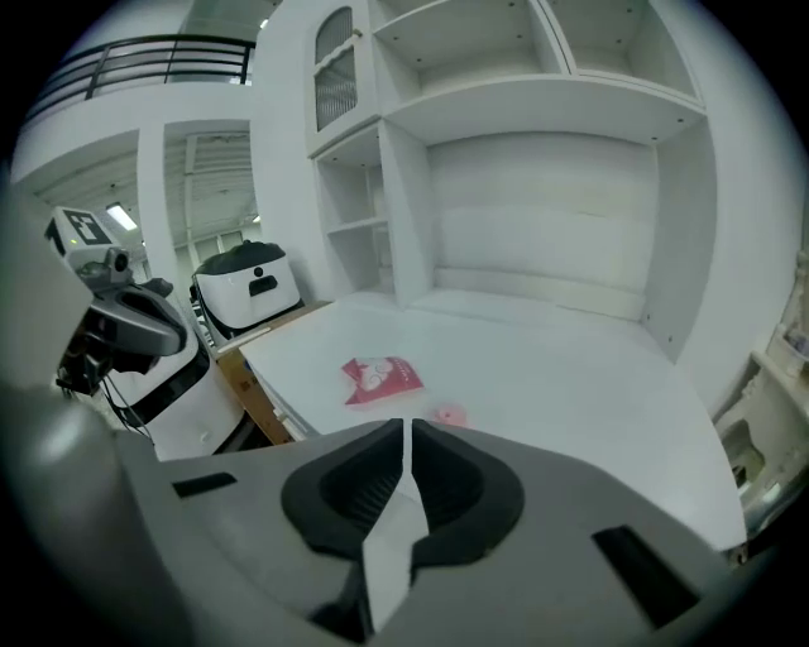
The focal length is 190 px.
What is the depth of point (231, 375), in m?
0.591
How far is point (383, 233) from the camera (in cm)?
73.6
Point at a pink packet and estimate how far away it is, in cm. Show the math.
Pixel: (378, 378)
Opposite edges: (355, 382), (417, 375)
Apparent span = √((417 - 355)² + (382 - 375)²) = 62 px
Actual span ≈ 8.6 cm
Depth = focal length · actual span / apparent span = 190 · 8.6 / 62 = 26.4 cm
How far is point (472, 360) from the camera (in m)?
0.317
